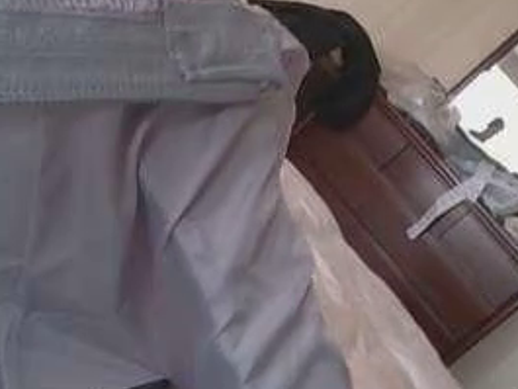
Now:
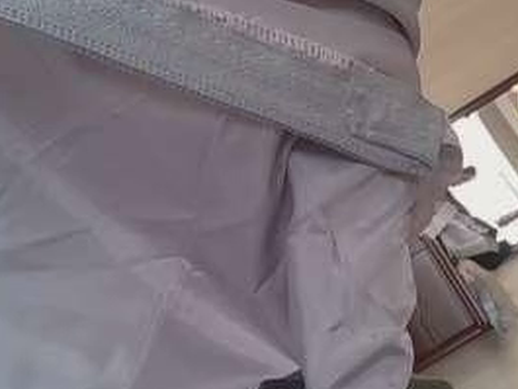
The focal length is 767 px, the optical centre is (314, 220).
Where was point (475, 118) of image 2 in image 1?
[496, 70]
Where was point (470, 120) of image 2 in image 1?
[491, 73]
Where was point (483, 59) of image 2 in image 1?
[496, 8]
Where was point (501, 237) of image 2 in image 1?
out of view
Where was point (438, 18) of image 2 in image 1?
out of view
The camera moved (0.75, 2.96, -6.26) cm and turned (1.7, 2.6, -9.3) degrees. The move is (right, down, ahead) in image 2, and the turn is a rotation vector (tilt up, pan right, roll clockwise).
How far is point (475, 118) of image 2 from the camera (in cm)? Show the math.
Same point in image 1: (496, 70)
Lens distortion: small
Corrected for the turn = (496, 70) rotated by (-1.7, -2.6, 9.3) degrees = (479, 123)
Disparity in y = 123 - 118 = 5 px, too small to triangulate
Depth by eye ≈ 355.2 cm
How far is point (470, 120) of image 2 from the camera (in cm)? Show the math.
Same point in image 1: (491, 73)
Lens distortion: small
Corrected for the turn = (491, 73) rotated by (-1.7, -2.6, 9.3) degrees = (473, 125)
Disparity in y = 125 - 120 = 5 px, too small to triangulate
Depth by eye ≈ 352.9 cm
